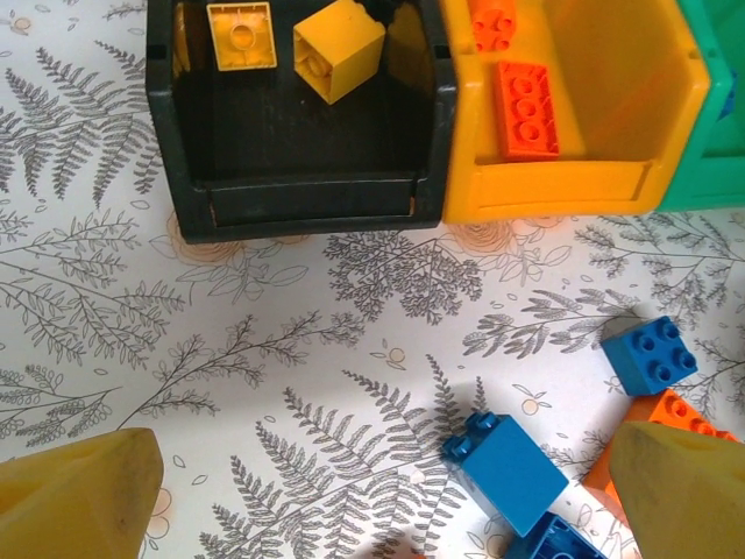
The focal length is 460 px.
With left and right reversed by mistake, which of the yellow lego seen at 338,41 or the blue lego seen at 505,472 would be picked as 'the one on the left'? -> the blue lego
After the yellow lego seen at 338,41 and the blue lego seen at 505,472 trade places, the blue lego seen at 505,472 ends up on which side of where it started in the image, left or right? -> left
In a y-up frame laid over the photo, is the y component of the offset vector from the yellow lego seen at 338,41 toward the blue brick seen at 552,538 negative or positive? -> negative
